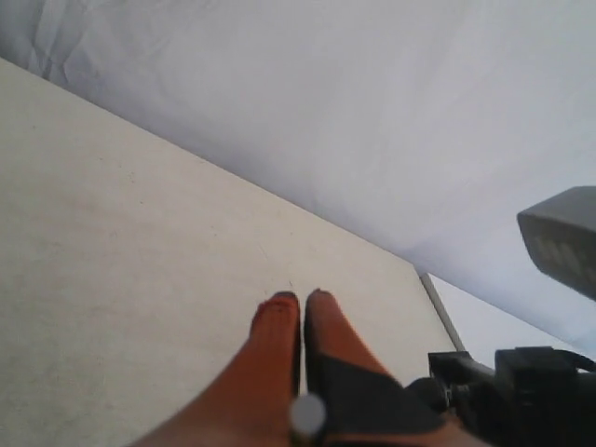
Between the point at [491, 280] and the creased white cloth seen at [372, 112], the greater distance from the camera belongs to the point at [491, 280].
